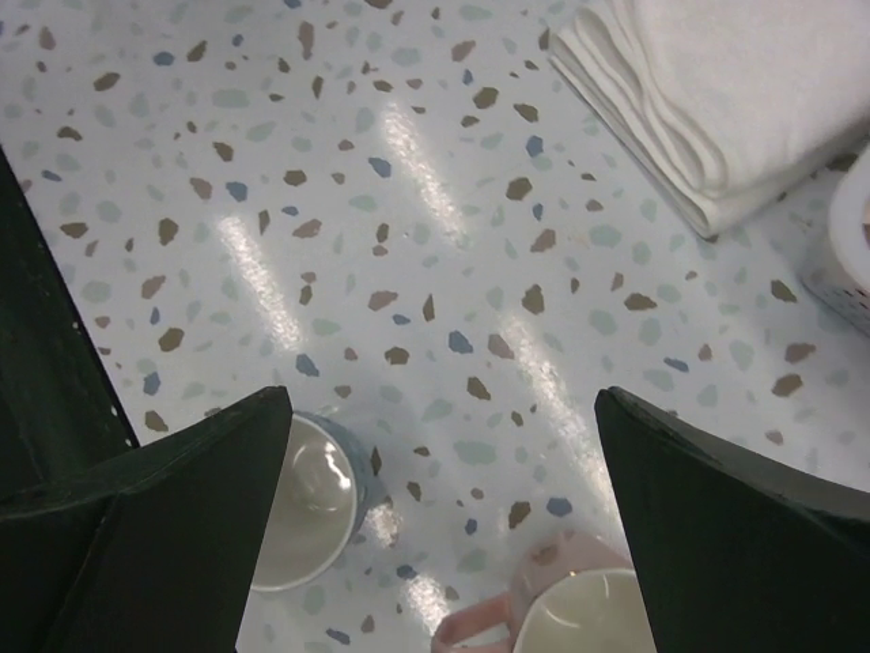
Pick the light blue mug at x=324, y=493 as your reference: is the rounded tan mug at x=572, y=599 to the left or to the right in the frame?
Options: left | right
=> right
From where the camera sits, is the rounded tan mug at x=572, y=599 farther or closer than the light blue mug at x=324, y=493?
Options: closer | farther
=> closer
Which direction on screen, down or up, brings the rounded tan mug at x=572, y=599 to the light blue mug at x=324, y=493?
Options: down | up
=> up
